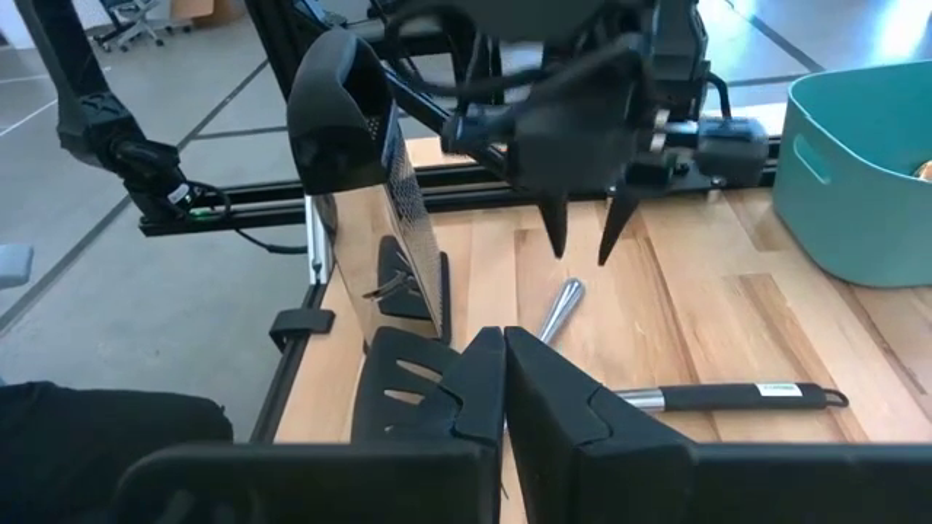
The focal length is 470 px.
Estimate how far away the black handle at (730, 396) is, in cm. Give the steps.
True span ≈ 12.6 cm
Edges: (664, 397), (843, 395)
Span in pixels = √((843 − 664)² + (397 − 395)²) = 179 px
Distance = focal length × true span ÷ span in pixels = 470 × 12.6 ÷ 179 = 33.1 cm
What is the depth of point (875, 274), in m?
0.384
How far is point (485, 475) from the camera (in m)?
0.036
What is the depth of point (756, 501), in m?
0.036
